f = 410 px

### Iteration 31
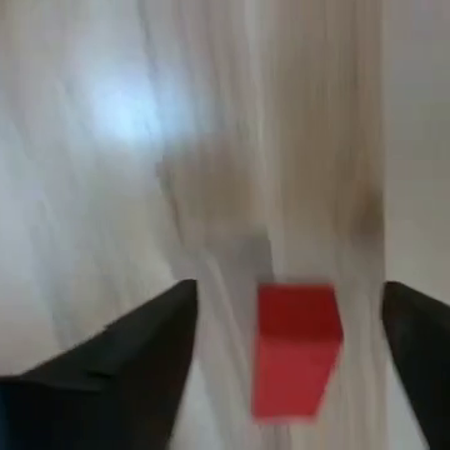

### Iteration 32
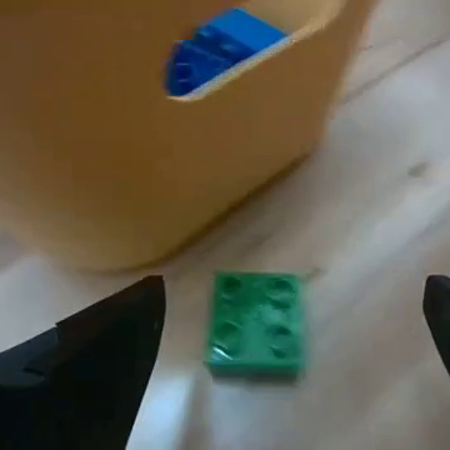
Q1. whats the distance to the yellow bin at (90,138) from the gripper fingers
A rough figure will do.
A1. Around 6 centimetres.

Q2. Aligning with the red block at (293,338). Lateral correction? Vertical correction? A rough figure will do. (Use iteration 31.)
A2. Right by 0 centimetres and down by 2 centimetres.

